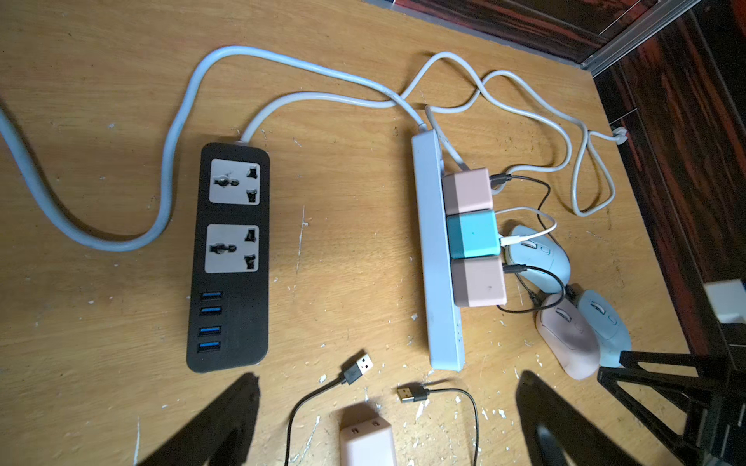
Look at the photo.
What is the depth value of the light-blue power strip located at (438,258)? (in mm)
245
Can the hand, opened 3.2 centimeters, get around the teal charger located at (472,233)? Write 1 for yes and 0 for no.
0
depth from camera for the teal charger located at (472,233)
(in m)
0.243
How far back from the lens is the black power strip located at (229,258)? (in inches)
7.3
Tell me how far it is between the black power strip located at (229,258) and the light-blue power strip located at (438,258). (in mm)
171
